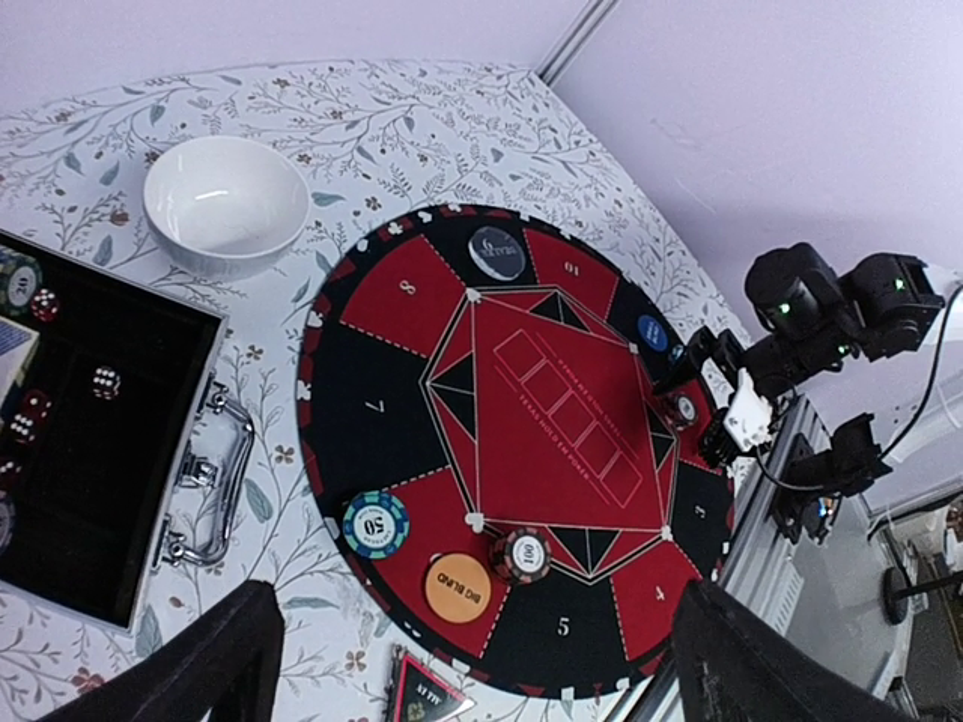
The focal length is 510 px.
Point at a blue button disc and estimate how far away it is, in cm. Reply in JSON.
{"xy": [653, 333], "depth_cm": 58.3}
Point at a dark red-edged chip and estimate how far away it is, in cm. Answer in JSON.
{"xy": [521, 555], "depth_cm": 33.6}
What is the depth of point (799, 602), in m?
0.509
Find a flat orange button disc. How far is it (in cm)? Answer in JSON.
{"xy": [458, 587], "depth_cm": 32.2}
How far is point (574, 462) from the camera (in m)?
0.431
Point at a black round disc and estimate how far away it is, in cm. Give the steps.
Position in the image: (497, 253)
Edge pixels: (475, 232), (519, 276)
Size in pixels = √((519 − 475)² + (276 − 232)²) = 62 px
Physical size ≈ 6.3 cm
Distance from the camera = focal length × physical size / size in pixels = 510 × 6.3 / 62 = 51.8 cm
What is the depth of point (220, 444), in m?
0.293
